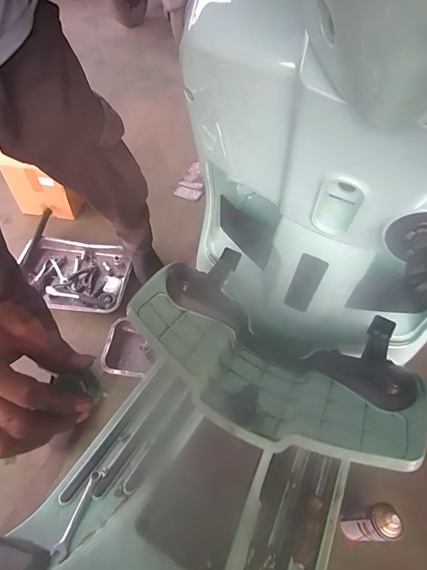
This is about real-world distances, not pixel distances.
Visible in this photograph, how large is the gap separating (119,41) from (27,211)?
5.252 feet

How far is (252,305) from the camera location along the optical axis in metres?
0.594

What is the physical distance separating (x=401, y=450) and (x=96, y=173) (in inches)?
24.22

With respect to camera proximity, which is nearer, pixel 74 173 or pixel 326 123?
pixel 326 123

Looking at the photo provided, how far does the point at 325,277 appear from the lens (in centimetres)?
47.5

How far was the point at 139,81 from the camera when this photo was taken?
227.5cm

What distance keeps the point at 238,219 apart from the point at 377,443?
35.9 cm

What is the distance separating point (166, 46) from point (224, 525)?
8.551 ft

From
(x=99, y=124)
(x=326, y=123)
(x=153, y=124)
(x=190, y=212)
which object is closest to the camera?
(x=326, y=123)

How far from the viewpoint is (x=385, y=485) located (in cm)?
93.5

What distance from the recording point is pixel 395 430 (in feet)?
1.222

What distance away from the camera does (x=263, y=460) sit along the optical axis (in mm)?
553

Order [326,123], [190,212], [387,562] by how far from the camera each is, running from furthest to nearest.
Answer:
[190,212] → [387,562] → [326,123]

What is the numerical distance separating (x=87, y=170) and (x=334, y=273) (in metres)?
0.458

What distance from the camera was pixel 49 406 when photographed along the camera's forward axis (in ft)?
0.846

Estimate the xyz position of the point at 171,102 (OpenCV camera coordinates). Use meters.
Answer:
(-0.268, -1.158, 2.242)

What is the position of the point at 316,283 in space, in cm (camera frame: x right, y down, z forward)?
(14.3, -0.2, 49.0)

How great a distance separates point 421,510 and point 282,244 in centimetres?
86.6

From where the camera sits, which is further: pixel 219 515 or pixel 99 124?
pixel 99 124

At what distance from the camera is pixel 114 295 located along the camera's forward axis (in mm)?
1213

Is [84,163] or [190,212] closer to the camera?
[84,163]

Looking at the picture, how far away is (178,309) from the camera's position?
1.522 ft

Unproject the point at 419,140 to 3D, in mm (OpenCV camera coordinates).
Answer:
(122, -86, 210)
